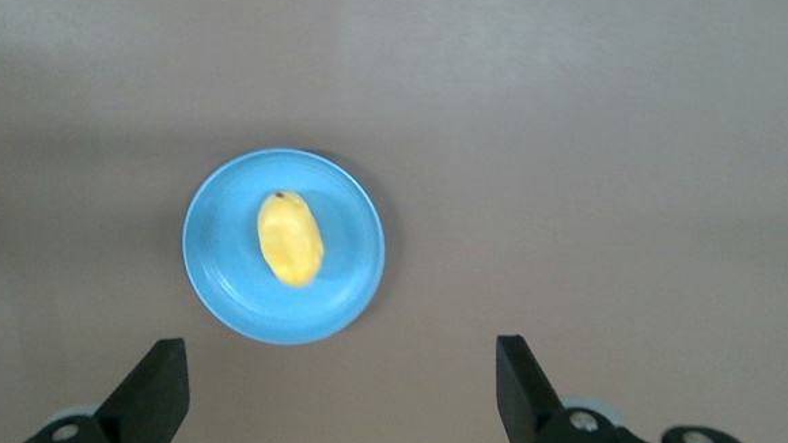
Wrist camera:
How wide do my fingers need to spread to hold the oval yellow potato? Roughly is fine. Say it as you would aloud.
five centimetres
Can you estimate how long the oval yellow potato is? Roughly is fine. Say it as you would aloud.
nine centimetres
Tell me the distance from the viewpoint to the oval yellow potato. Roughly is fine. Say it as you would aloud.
forty-six centimetres
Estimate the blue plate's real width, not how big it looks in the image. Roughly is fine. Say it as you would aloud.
twenty centimetres
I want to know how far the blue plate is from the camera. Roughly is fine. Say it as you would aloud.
fifty-three centimetres
